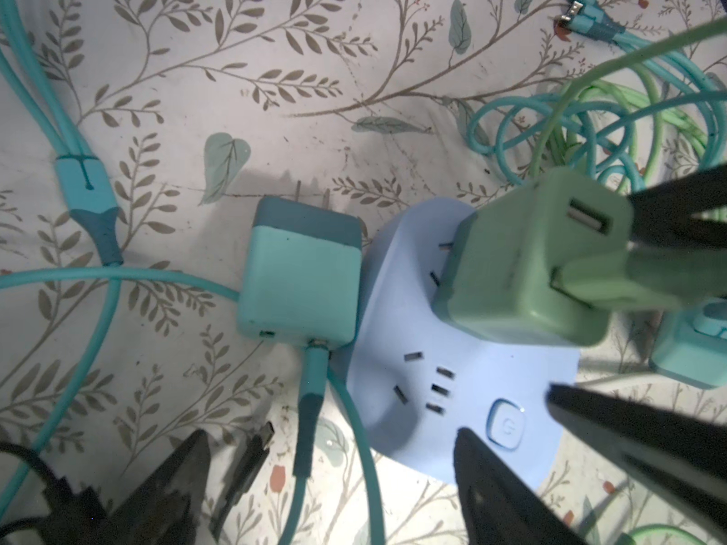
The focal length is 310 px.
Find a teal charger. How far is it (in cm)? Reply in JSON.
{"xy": [298, 296], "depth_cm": 10.4}
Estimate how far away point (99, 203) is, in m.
0.109
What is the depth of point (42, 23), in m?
0.120
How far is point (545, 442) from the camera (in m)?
0.123
